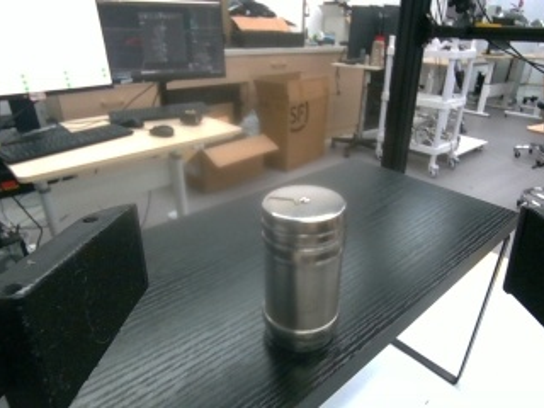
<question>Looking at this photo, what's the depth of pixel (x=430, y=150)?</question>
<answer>2660mm</answer>
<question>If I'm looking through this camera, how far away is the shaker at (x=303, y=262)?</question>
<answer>167mm</answer>
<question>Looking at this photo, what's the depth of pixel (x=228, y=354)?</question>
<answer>191mm</answer>
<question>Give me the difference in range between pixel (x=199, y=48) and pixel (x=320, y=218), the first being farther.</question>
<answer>1461mm</answer>
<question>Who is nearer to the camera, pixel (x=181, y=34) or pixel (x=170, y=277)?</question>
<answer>pixel (x=170, y=277)</answer>
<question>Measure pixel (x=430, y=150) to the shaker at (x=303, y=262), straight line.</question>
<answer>2779mm</answer>
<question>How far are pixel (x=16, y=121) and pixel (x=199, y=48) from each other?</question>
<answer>767mm</answer>
